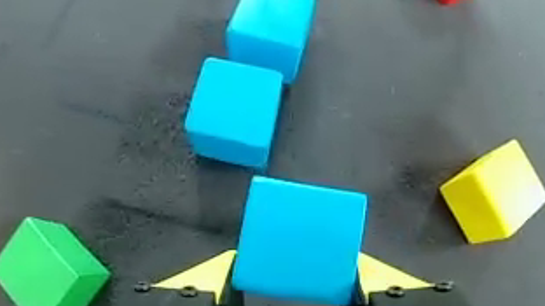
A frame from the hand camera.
Determine the physical width of the gripped blue cube located at column 303, row 229. Use cm.
3.0 centimetres
Work out which of the gripped blue cube located at column 303, row 229 and the yellow cube located at column 496, row 191 is closer to the camera.
the gripped blue cube
